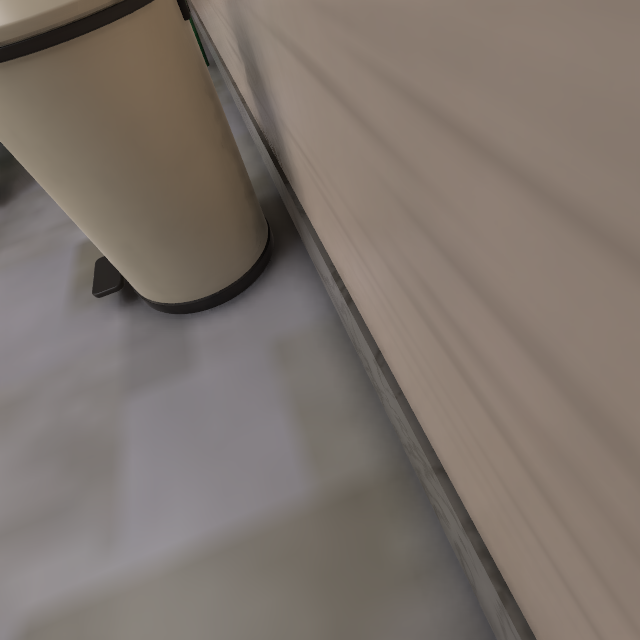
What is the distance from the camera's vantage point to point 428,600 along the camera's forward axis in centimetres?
30.5

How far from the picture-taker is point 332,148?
0.232 meters

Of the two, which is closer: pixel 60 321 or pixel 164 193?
pixel 164 193

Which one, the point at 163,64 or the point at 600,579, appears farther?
the point at 163,64

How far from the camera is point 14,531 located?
1.338ft

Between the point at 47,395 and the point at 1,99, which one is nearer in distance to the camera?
the point at 1,99

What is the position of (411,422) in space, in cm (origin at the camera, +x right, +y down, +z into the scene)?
(7.5, 8.4, 29.6)

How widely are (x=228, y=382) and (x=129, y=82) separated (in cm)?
33.6

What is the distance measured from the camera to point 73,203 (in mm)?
405

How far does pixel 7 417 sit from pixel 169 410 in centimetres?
25.1

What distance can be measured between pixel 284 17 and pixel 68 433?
0.519m

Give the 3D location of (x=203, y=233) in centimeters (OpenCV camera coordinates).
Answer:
(-15.0, -11.2, 46.4)

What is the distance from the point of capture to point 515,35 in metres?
0.070

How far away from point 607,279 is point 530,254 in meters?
0.021

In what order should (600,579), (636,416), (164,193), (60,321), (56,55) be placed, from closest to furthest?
(636,416)
(600,579)
(56,55)
(164,193)
(60,321)

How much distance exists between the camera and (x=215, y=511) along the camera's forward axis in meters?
0.379

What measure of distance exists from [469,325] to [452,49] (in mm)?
88

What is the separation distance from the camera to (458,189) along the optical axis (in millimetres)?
110

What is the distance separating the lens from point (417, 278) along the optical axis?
173 millimetres

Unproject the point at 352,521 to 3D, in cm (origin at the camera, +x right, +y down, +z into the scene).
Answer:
(3.2, 19.6, 35.0)

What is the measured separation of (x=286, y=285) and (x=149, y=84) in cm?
29.4

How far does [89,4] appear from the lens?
285mm

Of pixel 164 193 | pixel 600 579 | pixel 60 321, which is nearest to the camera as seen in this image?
pixel 600 579
